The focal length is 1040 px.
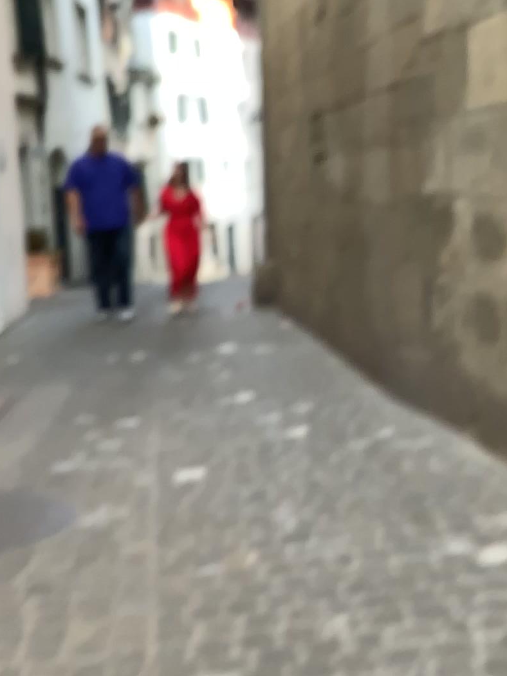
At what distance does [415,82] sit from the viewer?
4.75 meters

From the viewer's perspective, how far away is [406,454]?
4.26 m

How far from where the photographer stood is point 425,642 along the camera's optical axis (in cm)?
265

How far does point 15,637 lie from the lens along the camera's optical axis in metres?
2.87

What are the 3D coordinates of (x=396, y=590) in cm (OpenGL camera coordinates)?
(40, -70, -298)

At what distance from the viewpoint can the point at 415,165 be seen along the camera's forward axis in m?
4.78

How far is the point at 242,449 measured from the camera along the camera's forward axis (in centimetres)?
461

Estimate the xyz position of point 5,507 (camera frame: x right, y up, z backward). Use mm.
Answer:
(-929, -634, -3978)

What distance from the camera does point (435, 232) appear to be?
4.59 m

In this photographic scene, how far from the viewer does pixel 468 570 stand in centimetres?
306

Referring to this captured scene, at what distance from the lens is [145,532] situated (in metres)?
3.66

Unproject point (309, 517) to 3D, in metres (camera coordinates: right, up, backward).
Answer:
(0.19, -0.61, -3.64)
